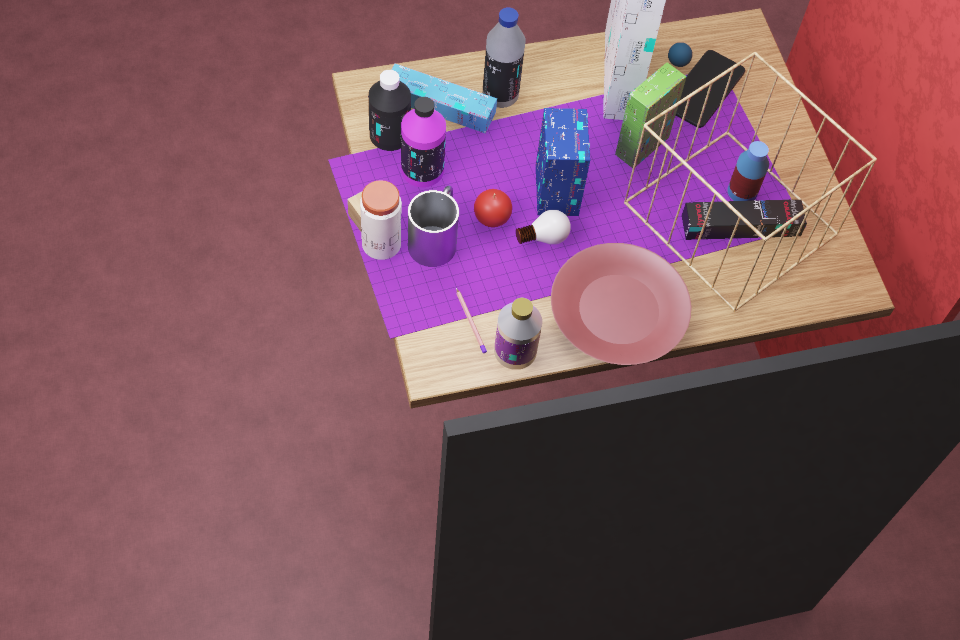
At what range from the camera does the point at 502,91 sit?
7.237 feet

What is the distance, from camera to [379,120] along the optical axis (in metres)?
2.121

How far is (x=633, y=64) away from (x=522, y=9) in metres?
1.392

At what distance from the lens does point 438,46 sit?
337.2 centimetres

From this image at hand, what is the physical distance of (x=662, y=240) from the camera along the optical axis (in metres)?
2.122

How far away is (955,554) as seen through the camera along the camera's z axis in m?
2.775

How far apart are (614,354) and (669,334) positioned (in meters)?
0.093

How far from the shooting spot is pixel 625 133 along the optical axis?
84.40 inches

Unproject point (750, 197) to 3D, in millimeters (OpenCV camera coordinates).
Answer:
(434, -196, 2155)

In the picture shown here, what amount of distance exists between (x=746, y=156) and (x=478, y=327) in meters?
0.500

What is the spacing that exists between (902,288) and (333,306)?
4.142ft

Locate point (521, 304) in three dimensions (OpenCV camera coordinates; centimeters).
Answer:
(5.9, -2.2, 190.5)

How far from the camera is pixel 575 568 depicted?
207.8cm

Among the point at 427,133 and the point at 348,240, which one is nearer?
the point at 427,133

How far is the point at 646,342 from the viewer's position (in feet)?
6.646

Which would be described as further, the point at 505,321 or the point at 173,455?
the point at 173,455

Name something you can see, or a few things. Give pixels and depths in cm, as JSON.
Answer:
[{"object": "bottle", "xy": [388, 110], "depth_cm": 209.6}]

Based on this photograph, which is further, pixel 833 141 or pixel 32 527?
pixel 32 527
